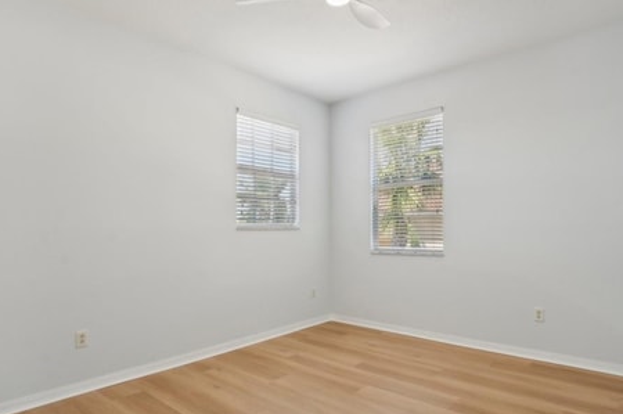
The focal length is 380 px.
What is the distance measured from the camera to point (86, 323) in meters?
2.72

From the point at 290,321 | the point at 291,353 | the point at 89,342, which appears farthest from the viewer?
the point at 290,321

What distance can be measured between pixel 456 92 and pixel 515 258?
170 cm

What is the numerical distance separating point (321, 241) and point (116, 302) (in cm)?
240

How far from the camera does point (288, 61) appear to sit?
365 centimetres

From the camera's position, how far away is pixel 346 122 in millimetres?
4680

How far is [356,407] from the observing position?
7.54 ft

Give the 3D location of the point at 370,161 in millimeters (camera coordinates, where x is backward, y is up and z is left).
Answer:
(-4417, 527, -694)

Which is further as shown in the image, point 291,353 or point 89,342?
point 291,353

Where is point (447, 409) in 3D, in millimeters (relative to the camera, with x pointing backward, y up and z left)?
(-2239, -1253, -846)

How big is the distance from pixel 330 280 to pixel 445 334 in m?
1.56

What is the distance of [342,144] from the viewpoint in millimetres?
4702

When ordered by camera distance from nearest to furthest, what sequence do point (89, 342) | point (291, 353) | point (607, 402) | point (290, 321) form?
point (607, 402), point (89, 342), point (291, 353), point (290, 321)

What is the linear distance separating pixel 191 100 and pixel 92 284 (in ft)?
5.72

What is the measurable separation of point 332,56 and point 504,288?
2634 millimetres

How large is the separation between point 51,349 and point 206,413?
1171mm

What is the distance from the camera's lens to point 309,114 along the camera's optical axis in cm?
461

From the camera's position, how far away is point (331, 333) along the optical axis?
4050mm

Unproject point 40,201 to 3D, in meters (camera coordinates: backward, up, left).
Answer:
(-2.57, 0.03, 1.79)

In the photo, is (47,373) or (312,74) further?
(312,74)

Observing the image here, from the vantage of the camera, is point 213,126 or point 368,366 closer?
point 368,366

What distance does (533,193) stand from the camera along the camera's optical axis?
322 centimetres

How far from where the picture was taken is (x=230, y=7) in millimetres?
2764
